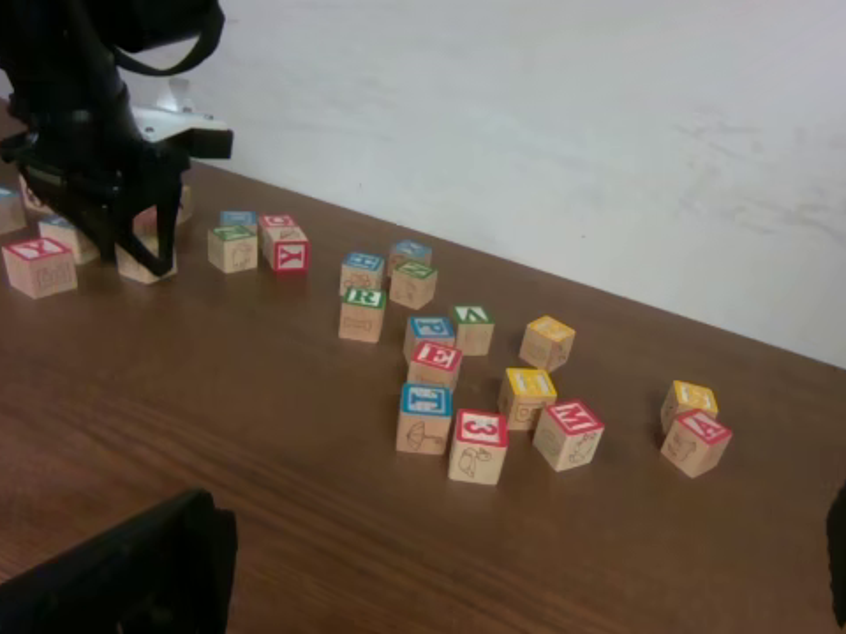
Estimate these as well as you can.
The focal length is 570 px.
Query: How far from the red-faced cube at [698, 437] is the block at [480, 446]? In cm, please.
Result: 15
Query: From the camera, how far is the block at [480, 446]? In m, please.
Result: 0.33
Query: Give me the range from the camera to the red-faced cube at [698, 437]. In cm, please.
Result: 38
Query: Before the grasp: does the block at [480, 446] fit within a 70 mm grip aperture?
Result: yes
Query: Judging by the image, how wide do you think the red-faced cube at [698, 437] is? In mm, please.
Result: 37
